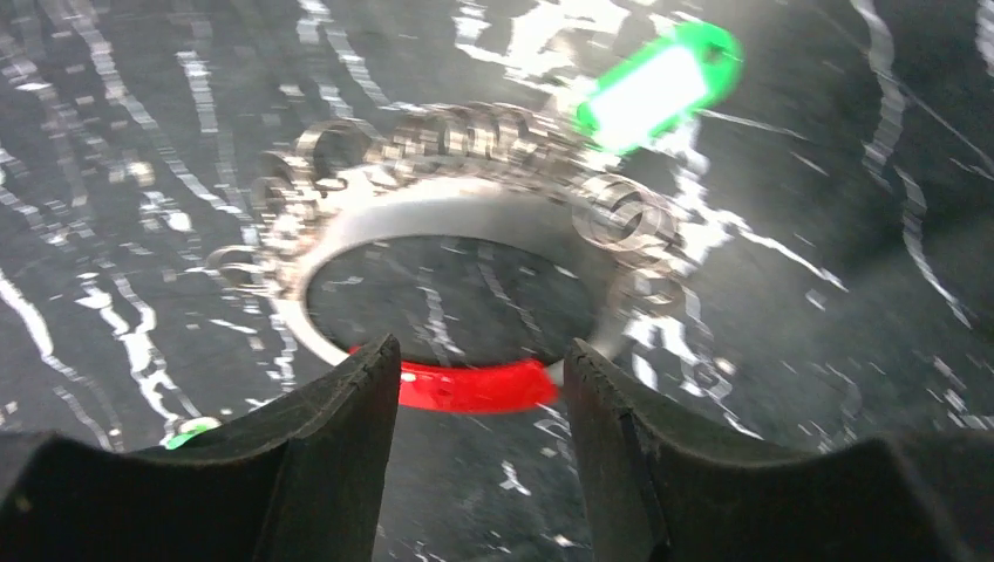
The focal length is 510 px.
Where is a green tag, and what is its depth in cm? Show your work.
Pixel: (678, 76)
Endpoints: (635, 53), (680, 120)
Size in the image = sqrt((680 - 635)^2 + (120 - 53)^2) = 81 px
Physical size ≈ 2.4 cm
Distance = focal length * physical size / size in the image = 510 * 2.4 / 81 = 15.1 cm
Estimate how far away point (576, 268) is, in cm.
17.2
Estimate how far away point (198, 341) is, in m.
0.205
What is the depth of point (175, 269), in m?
0.197
